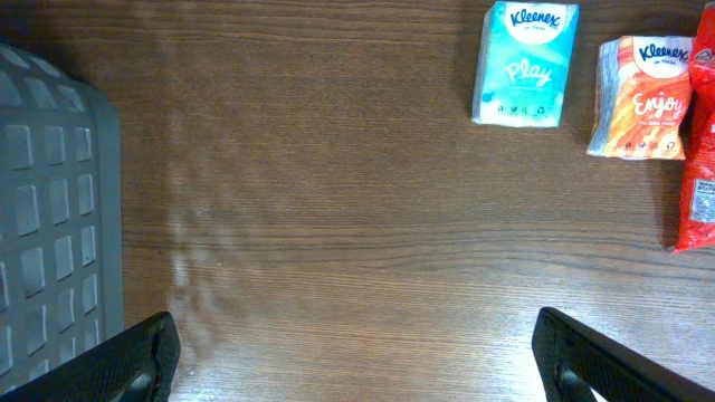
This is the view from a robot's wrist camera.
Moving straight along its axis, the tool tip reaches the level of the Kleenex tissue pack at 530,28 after 18.0 centimeters.
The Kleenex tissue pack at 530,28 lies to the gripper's right.
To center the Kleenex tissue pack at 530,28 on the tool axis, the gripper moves 10.8 centimeters to the right and 7.1 centimeters up.
